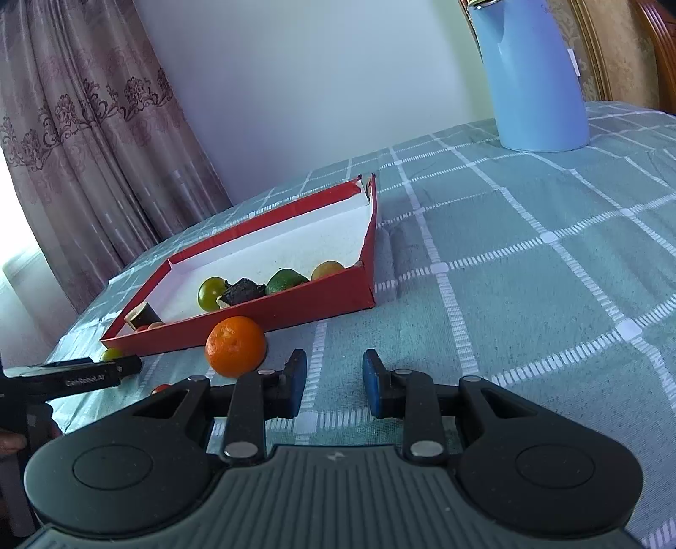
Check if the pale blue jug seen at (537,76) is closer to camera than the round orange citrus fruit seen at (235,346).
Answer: no
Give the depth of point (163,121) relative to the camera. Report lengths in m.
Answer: ~1.143 m
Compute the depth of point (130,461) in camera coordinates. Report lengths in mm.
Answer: ~45 mm
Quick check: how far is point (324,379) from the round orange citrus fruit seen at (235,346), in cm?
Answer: ~6.3 cm
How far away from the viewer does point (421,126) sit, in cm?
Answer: ~97.5 cm
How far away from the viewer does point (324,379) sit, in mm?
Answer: ~179 mm
